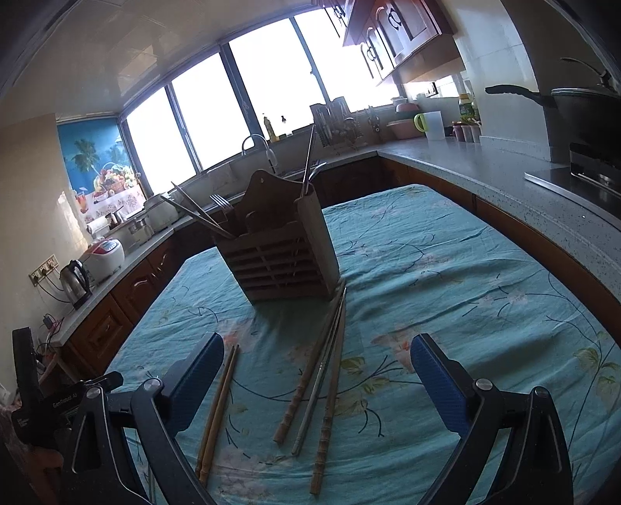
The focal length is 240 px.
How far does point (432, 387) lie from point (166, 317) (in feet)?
1.711

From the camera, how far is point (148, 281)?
3.785 feet

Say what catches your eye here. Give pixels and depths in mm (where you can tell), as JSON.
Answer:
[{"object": "black pan", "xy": [582, 108]}, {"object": "sink tap", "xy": [271, 159], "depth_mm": 1623}]

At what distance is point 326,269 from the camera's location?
0.317m

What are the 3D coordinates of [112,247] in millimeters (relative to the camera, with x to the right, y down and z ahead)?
(-1185, -110, 1021)

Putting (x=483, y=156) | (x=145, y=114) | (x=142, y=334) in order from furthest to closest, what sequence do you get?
(x=145, y=114), (x=483, y=156), (x=142, y=334)

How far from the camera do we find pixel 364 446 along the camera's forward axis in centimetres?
14.4

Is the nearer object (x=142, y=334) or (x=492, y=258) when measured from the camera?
(x=492, y=258)

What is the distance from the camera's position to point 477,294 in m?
0.226

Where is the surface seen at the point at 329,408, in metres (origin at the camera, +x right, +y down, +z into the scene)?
(0.012, 0.123, 0.182)

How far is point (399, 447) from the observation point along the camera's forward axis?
13.3 centimetres

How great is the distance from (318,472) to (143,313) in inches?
52.31

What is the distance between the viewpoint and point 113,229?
1373 millimetres

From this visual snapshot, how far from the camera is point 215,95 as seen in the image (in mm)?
1619

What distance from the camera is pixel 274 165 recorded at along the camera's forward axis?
5.392 ft

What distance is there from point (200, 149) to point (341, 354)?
7.582ft

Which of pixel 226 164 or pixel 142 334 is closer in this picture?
pixel 142 334

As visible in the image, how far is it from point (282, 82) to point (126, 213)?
1828 mm
